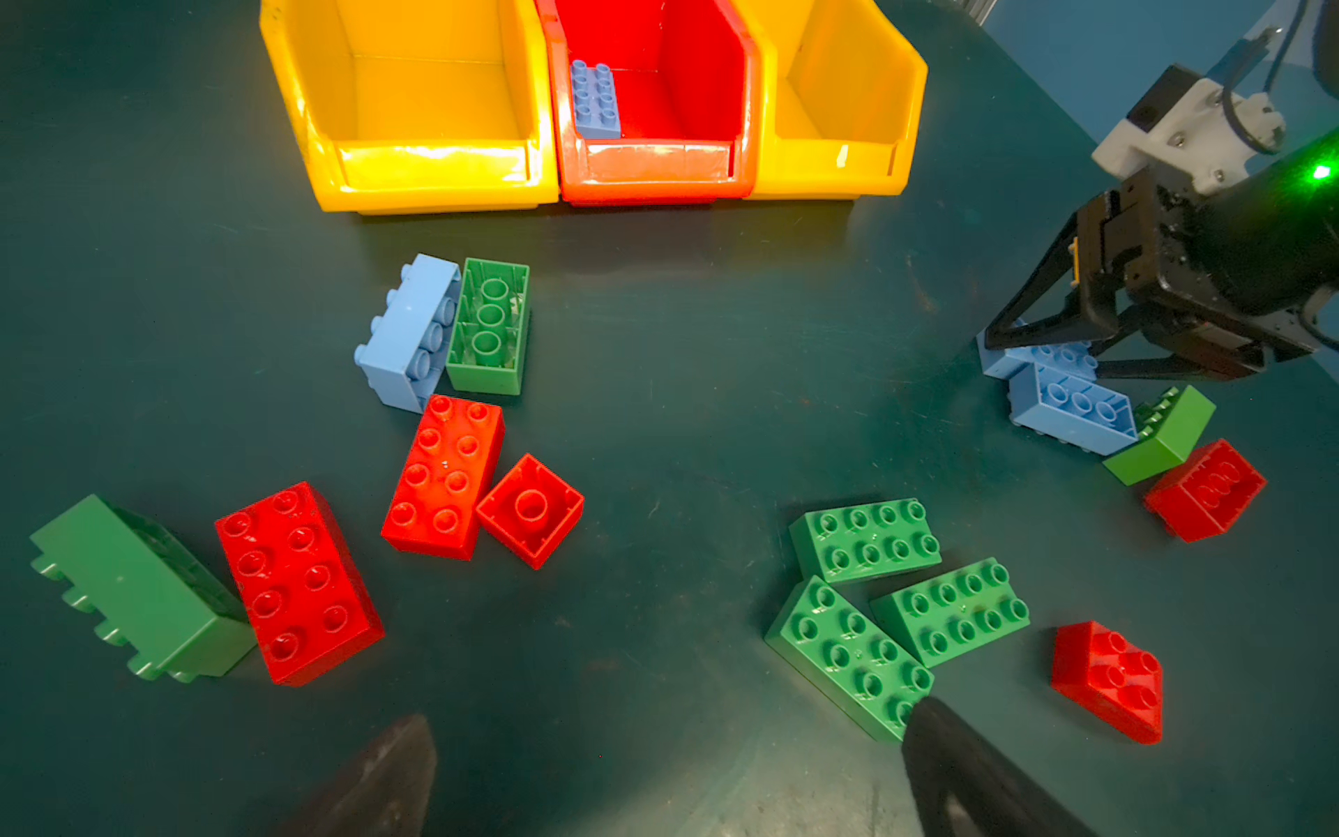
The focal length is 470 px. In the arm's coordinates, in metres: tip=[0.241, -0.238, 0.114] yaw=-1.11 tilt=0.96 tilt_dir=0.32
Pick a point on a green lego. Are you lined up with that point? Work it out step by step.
Green lego: at (132, 570)
Spot straight below the gripper: (603, 716)
Offset right in the picture ≈ -0.159 m
Offset up in the picture ≈ 0.042 m
Picture right, in the arm's axes = (cos(yaw), sin(yaw)) = (cos(-1.11), sin(-1.11)) = (0.445, -0.896)
Picture up, in the arm's axes = (-sin(yaw), cos(yaw)) = (0.896, 0.445)
Move = offset right · picture right + offset up · picture up = -0.159 · (0.445, -0.896) + 0.042 · (0.896, 0.445) = (-0.033, 0.161) m
Target = tip + move = (0.241, -0.238) + (-0.033, 0.161) = (0.208, -0.077) m
Distance to move = √((-0.033)² + 0.161²) = 0.164 m
Lined up (within 0.02 m)? 0.164 ≥ 0.02, so no
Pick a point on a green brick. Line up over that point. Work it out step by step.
Green brick: at (862, 669)
Spot straight below the gripper: (603, 716)
Offset right in the picture ≈ 0.106 m
Offset up in the picture ≈ 0.016 m
Picture right, in the arm's axes = (cos(yaw), sin(yaw)) = (cos(-1.11), sin(-1.11)) = (0.445, -0.896)
Picture up, in the arm's axes = (-sin(yaw), cos(yaw)) = (0.896, 0.445)
Move = offset right · picture right + offset up · picture up = 0.106 · (0.445, -0.896) + 0.016 · (0.896, 0.445) = (0.062, -0.088) m
Target = tip + move = (0.241, -0.238) + (0.062, -0.088) = (0.303, -0.326) m
Distance to move = √(0.062² + (-0.088)²) = 0.108 m
Lined up before the move (within 0.02 m)? 0.108 ≥ 0.02, so no
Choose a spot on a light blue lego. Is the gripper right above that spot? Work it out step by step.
Light blue lego: at (402, 358)
Spot straight below the gripper: (603, 716)
Offset right in the picture ≈ -0.095 m
Offset up in the picture ≈ 0.126 m
Picture right, in the arm's axes = (cos(yaw), sin(yaw)) = (cos(-1.11), sin(-1.11)) = (0.445, -0.896)
Picture up, in the arm's axes = (-sin(yaw), cos(yaw)) = (0.896, 0.445)
Move = offset right · picture right + offset up · picture up = -0.095 · (0.445, -0.896) + 0.126 · (0.896, 0.445) = (0.071, 0.141) m
Target = tip + move = (0.241, -0.238) + (0.071, 0.141) = (0.312, -0.097) m
Distance to move = √(0.071² + 0.141²) = 0.158 m
Lined up (within 0.02 m)? 0.158 ≥ 0.02, so no
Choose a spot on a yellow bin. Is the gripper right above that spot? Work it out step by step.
Yellow bin: at (411, 82)
Spot straight below the gripper: (603, 716)
Offset right in the picture ≈ -0.145 m
Offset up in the picture ≈ 0.350 m
Picture right, in the arm's axes = (cos(yaw), sin(yaw)) = (cos(-1.11), sin(-1.11)) = (0.445, -0.896)
Picture up, in the arm's axes = (-sin(yaw), cos(yaw)) = (0.896, 0.445)
Move = offset right · picture right + offset up · picture up = -0.145 · (0.445, -0.896) + 0.350 · (0.896, 0.445) = (0.249, 0.286) m
Target = tip + move = (0.241, -0.238) + (0.249, 0.286) = (0.490, 0.048) m
Distance to move = √(0.249² + 0.286²) = 0.379 m
Lined up (within 0.02 m)? 0.379 ≥ 0.02, so no
